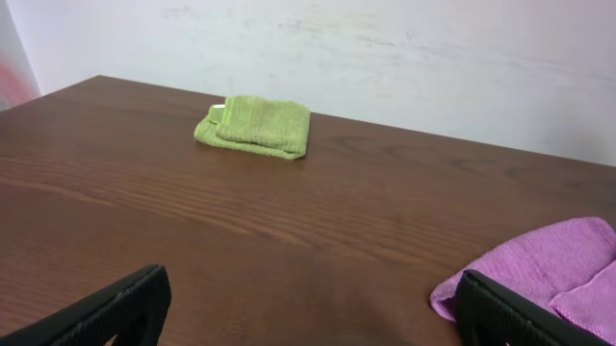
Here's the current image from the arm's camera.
(1) Who is nearer to the camera, point (394,95) or point (563,301)?
Solution: Point (563,301).
(2) Which one is deeper in the image, point (43,55) or point (553,273)?
Solution: The more distant is point (43,55).
(3) From the camera's point of view, is point (270,166) or point (471,251) farther away?
Solution: Point (270,166) is further away.
